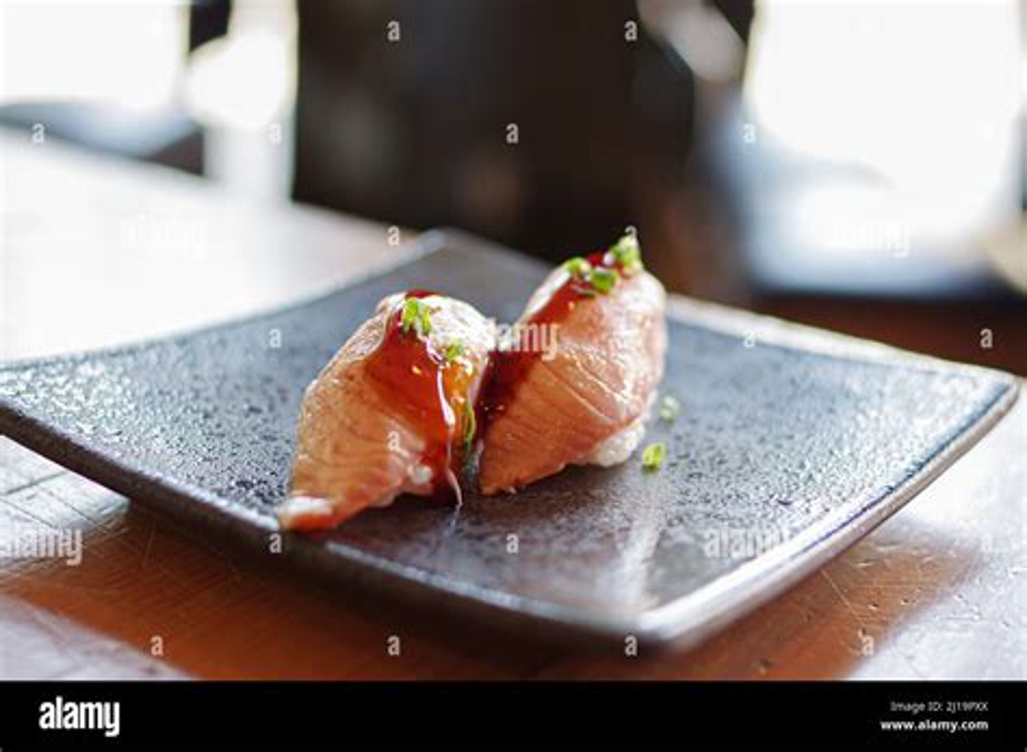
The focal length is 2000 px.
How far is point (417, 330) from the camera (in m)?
0.398
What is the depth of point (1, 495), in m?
0.407
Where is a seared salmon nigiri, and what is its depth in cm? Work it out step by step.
Position in the image: (575, 371)
Opposite edges: (508, 490), (638, 245)
Apparent size = sqrt((638 - 508)**2 + (490 - 245)**2) = 277 px
True size ~ 5.8 cm
Depth = focal length * true size / apparent size = 2000 * 5.8 / 277 = 41.9 cm
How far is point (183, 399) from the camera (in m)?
0.432
